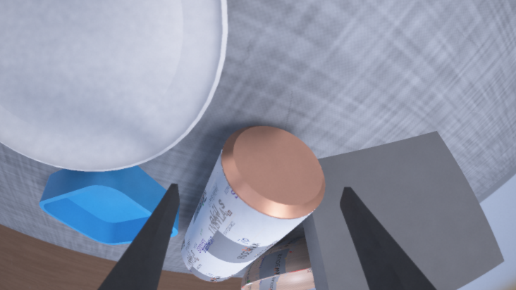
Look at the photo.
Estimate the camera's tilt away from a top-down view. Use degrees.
50°.
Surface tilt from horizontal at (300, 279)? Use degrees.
60°.
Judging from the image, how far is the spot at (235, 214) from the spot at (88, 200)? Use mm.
138 mm.
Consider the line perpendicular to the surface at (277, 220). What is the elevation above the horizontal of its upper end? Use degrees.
84°.
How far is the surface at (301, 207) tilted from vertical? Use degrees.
42°.
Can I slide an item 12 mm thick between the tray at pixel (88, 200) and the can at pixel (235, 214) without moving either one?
Nope.
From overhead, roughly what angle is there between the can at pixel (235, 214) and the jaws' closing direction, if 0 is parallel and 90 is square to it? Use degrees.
73°.
